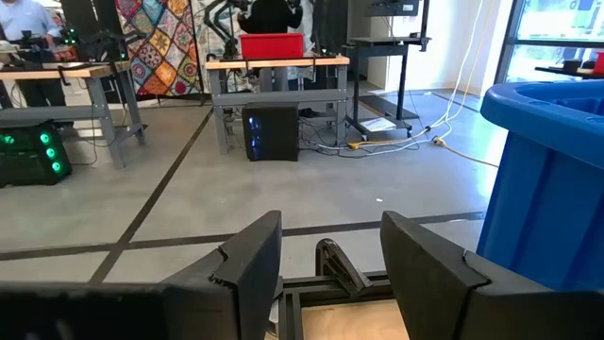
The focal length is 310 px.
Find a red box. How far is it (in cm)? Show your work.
Position in the image: (279, 45)
Edges: (242, 47), (303, 45)
Apparent span = sqrt((303 - 242)^2 + (47 - 45)^2) = 61 px
Physical span: about 51.6 cm
Distance from the camera = focal length * physical span / apparent span = 310 * 51.6 / 61 = 262.2 cm
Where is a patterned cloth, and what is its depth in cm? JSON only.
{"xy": [164, 60], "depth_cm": 454.8}
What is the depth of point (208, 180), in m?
2.40
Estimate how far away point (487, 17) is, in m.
4.41
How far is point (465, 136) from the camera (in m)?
3.27
